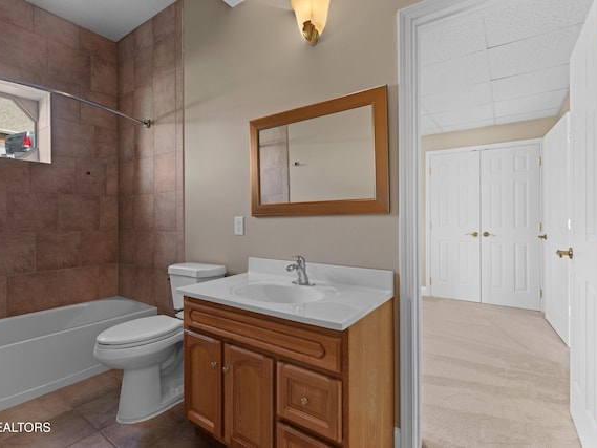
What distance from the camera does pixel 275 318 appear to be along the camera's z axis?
1.16 meters

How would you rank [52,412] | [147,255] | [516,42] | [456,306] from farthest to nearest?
[456,306] > [147,255] > [516,42] > [52,412]

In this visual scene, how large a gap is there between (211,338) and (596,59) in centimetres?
206

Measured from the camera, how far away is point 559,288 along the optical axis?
114 inches

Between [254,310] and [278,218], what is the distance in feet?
2.37

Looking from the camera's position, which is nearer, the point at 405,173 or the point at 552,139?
the point at 405,173

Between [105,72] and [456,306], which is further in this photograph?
[456,306]

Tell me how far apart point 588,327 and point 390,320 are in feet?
2.91

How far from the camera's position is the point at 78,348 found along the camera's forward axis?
2.14 meters

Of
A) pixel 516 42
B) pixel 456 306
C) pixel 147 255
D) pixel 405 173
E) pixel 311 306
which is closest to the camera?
pixel 311 306

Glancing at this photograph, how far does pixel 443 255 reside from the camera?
4.41 metres

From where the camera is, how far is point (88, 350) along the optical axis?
2200mm

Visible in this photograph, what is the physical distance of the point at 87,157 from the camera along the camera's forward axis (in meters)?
2.76

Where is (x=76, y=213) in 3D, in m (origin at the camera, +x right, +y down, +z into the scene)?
(-2.02, -0.10, 2.70)

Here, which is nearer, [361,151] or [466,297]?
[361,151]

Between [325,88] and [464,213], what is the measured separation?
3438mm

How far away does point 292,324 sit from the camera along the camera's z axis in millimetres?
1118

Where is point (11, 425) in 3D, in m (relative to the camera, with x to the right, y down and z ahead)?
(-1.61, 1.12, 1.65)

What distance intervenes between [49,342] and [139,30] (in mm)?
2698

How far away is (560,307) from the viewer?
9.54ft

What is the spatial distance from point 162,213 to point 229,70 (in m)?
1.29

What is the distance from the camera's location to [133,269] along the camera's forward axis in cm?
284

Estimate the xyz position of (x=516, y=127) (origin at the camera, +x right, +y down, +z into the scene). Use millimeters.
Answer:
(2754, -1220, 3882)
